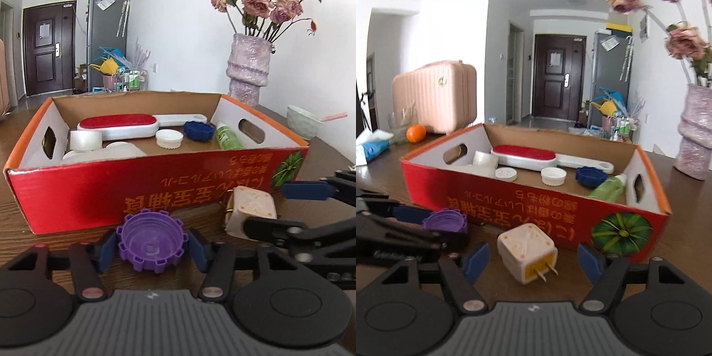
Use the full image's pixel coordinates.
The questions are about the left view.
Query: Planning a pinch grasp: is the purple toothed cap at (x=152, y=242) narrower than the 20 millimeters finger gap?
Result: No.
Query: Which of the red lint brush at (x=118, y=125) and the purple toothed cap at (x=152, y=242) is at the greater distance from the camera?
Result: The red lint brush.
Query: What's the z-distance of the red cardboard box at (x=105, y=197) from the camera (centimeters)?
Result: 15.5 centimeters.
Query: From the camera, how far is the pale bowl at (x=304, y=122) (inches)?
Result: 16.0 inches.
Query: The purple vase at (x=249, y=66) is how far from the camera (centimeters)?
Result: 46.8 centimeters.
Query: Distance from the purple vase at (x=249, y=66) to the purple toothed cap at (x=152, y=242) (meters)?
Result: 0.567 meters.
